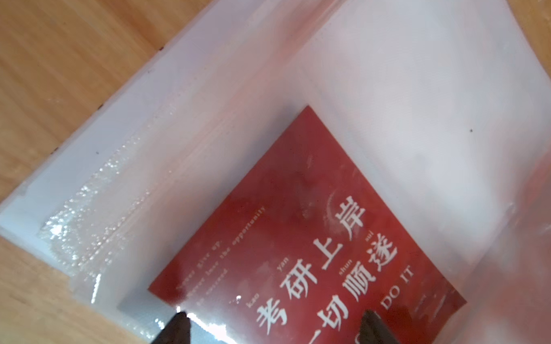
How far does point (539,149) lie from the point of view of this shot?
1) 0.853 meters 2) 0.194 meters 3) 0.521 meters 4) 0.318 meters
2)

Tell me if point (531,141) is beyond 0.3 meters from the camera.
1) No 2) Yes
1)

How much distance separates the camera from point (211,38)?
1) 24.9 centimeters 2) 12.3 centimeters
2)

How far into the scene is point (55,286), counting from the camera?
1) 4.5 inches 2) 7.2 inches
1)

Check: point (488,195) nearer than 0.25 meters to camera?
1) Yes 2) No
1)

